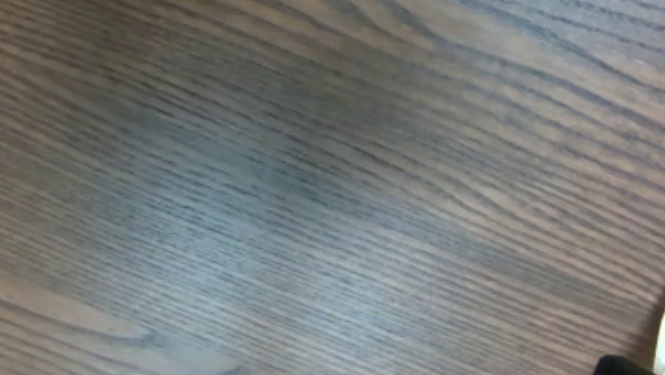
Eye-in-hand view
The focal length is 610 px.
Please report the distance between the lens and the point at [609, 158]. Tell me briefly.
The point at [609, 158] appears at a camera distance of 0.203m.

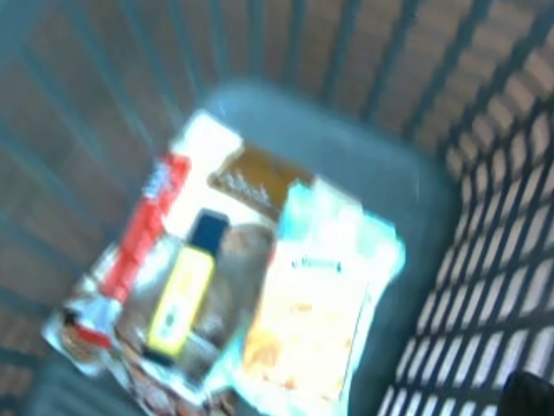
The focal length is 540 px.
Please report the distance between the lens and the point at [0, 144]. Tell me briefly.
The point at [0, 144] appears at a camera distance of 0.258m.

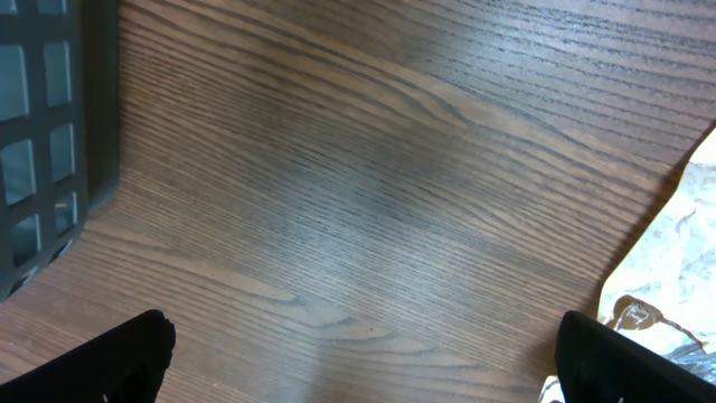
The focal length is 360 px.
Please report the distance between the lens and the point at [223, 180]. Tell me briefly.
The point at [223, 180] appears at a camera distance of 0.219m.

